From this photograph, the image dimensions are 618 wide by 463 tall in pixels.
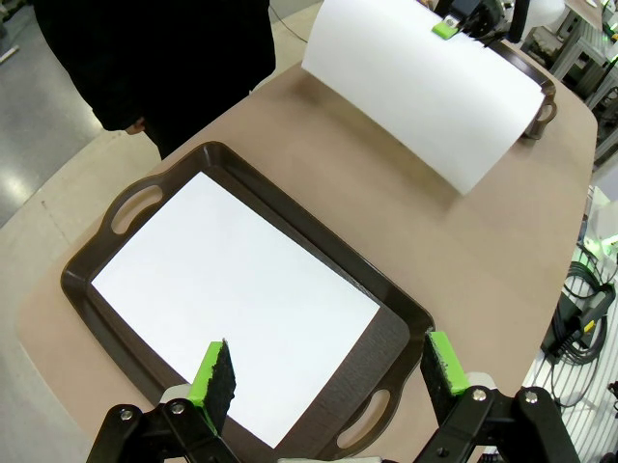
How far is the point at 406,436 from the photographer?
1.186ft

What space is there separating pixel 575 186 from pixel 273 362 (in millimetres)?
661

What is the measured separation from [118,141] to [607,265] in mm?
1929

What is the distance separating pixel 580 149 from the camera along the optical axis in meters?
0.616

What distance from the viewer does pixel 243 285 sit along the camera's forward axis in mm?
406

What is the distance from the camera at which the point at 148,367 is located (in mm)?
354

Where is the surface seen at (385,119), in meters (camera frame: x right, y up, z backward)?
(0.103, 0.157, -0.443)

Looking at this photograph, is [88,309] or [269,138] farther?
[269,138]

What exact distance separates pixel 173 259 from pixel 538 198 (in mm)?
597

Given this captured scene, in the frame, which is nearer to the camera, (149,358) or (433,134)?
(149,358)

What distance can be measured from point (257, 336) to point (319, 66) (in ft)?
1.206

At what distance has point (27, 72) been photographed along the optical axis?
1.585 m

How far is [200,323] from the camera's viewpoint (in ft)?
1.254

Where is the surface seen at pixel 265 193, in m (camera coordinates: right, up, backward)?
(-0.057, 0.056, -0.445)

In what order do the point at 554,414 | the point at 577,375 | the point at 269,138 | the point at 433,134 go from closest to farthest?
the point at 554,414
the point at 433,134
the point at 269,138
the point at 577,375

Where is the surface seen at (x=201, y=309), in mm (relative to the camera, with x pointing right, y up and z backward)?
(-126, -85, -389)

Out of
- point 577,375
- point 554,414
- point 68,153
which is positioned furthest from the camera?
point 68,153

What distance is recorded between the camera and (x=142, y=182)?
16.35 inches

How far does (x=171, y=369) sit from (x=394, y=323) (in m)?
0.270

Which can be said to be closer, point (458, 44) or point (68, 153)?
point (458, 44)

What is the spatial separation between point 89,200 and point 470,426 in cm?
162.5

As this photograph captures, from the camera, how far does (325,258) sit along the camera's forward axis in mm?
431

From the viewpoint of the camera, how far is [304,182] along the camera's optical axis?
47.8cm
